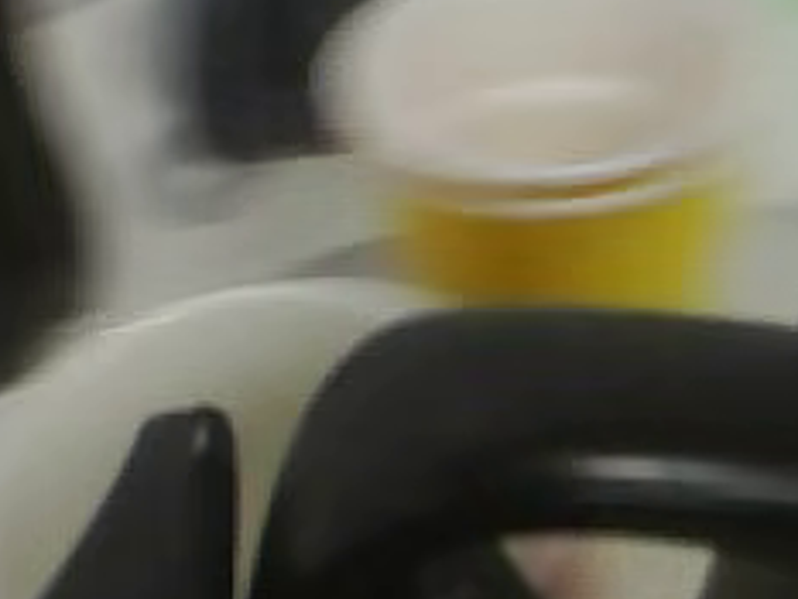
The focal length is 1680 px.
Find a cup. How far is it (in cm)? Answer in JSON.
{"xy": [542, 100], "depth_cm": 32.3}
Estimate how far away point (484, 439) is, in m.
0.082
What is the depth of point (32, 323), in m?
0.360
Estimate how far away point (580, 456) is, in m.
0.081
